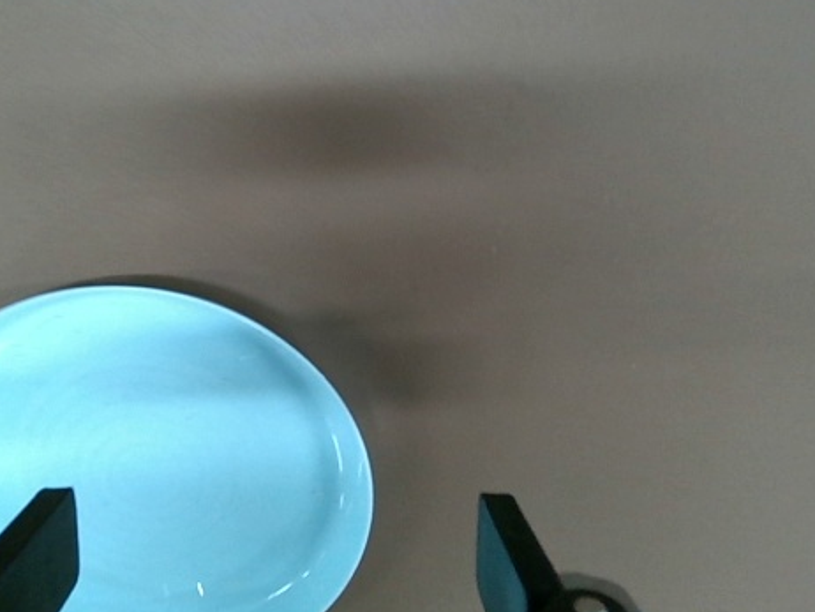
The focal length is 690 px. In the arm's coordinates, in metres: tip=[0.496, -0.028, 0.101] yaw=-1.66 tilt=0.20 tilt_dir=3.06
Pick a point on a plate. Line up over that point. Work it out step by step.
Plate: pixel (134, 473)
Where the gripper would land: (297, 326)
Gap right in the picture: about -0.070 m
Gap up in the picture: about -0.067 m
Picture right, in the arm's axes = (cos(yaw), sin(yaw)) = (cos(-1.66), sin(-1.66)) = (-0.089, -0.996)
Picture up, in the arm's axes = (-sin(yaw), cos(yaw)) = (0.996, -0.089)
Move = gap right * picture right + gap up * picture up = -0.070 * (-0.089, -0.996) + (-0.067) * (0.996, -0.089) = (-0.061, 0.076) m
Target = tip + move = (0.496, -0.028) + (-0.061, 0.076) = (0.435, 0.048) m
Length of the move = sqrt((-0.061)^2 + 0.076^2) = 0.097 m
Lined up to begin with (within 0.02 m)? 0.097 >= 0.02, so no
